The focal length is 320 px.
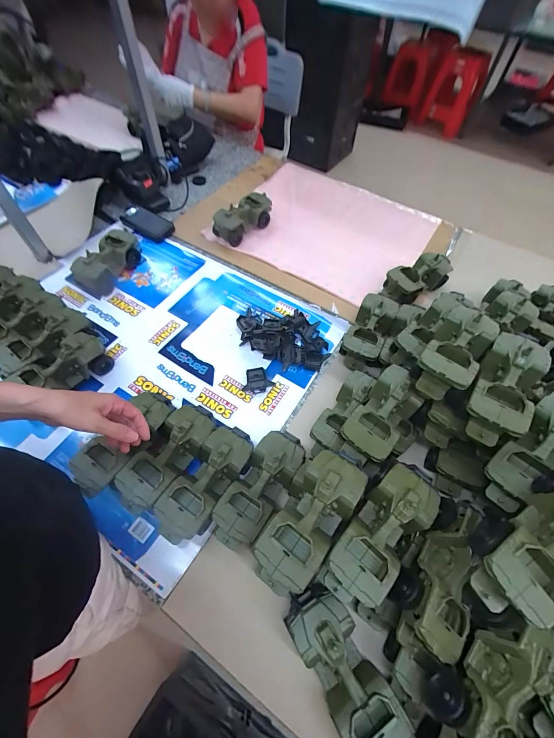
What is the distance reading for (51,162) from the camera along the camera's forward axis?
1.033 m

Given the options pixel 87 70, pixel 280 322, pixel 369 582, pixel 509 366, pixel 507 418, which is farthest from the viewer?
pixel 87 70

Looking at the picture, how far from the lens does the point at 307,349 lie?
28.04 inches

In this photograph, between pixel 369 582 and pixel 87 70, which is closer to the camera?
pixel 369 582

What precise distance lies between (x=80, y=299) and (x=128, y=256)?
15.5cm

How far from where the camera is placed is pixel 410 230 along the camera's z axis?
95.8 centimetres

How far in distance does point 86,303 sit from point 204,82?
3.116 feet

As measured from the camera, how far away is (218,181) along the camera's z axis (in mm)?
1033

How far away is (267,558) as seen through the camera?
40.0 centimetres

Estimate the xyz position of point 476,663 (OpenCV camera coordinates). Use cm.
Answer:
(23.4, 34.5, 37.7)

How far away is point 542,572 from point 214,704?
33.29 inches

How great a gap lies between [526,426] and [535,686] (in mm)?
283

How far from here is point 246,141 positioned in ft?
4.280

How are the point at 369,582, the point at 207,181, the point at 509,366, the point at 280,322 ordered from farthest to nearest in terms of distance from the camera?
the point at 207,181 → the point at 280,322 → the point at 509,366 → the point at 369,582

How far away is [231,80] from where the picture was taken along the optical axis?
1.121 meters

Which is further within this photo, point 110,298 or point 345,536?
point 110,298

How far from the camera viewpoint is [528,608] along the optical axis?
0.325m

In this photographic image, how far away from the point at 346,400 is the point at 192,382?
31.6 centimetres

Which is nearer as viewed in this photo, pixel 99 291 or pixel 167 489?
pixel 167 489

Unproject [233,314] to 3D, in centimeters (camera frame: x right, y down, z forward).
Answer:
(-10.3, -13.0, 76.5)

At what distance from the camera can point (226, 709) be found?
0.792 m

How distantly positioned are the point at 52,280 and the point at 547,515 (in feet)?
3.565

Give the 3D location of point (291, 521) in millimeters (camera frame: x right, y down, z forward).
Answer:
(19, 198, 419)
